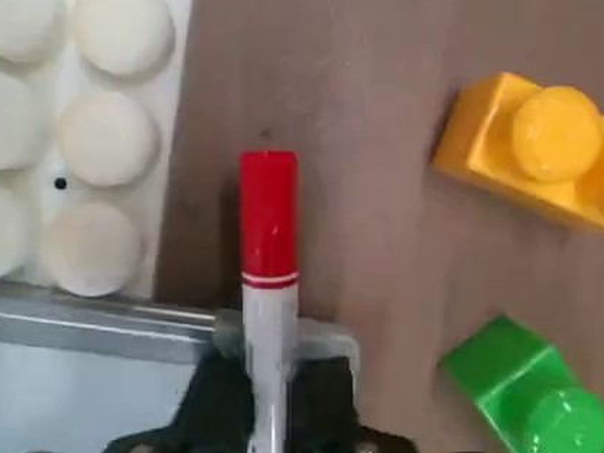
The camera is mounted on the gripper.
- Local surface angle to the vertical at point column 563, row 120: 86 deg
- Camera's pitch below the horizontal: 82 deg
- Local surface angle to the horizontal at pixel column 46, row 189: 18 deg
